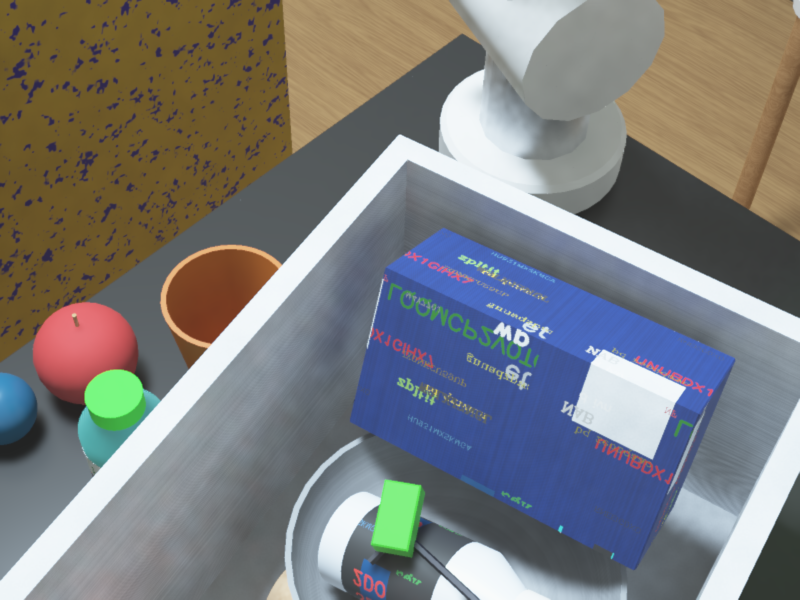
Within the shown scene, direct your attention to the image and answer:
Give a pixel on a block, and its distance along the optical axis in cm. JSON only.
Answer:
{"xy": [398, 518], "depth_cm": 57.1}

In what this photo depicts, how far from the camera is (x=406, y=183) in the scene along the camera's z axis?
66.5cm

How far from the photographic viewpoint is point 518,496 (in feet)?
2.003

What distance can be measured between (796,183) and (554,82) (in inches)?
48.70

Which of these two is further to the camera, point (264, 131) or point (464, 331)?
point (264, 131)

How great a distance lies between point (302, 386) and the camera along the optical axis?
0.665 meters

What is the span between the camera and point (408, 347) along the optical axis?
2.001 ft

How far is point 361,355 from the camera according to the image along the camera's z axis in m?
0.729

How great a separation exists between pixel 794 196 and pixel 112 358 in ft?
4.571

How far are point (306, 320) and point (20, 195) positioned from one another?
0.501 meters

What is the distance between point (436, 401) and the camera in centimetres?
61.4

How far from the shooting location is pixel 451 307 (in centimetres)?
58.8

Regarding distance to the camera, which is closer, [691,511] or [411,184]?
[411,184]

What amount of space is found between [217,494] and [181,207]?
2.081 feet

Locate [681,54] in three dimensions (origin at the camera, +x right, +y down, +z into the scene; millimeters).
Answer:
(476, -415, 2053)

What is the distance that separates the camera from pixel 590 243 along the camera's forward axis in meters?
0.617

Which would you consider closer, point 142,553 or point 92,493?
point 92,493

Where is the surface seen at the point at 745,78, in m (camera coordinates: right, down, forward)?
(0.575, -0.369, 2.020)
